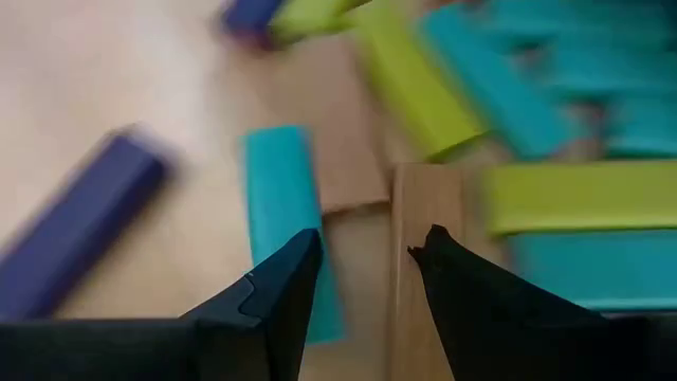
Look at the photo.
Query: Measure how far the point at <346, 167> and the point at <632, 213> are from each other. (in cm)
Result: Approximately 9.3 centimeters
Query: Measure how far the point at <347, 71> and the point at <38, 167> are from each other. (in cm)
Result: Approximately 12.9 centimeters
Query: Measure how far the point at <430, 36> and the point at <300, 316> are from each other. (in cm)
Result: Approximately 11.6 centimeters
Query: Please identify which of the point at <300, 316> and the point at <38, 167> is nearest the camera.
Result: The point at <300, 316>
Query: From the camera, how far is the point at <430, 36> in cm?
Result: Approximately 13.7 centimeters
